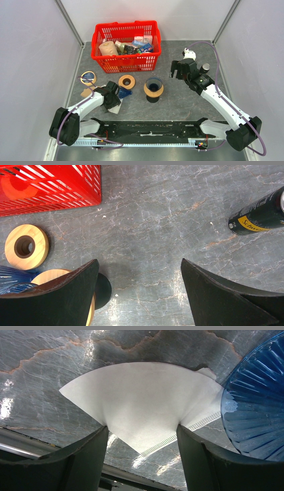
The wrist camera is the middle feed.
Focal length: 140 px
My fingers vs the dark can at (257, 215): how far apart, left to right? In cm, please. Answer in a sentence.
With respect to the gripper tips, the lateral displacement of the dark can at (257, 215) is 19.4 cm to the right.
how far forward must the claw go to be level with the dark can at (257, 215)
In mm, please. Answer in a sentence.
The along-axis distance from the fingertips to the dark can at (257, 215) works out to 104 mm.
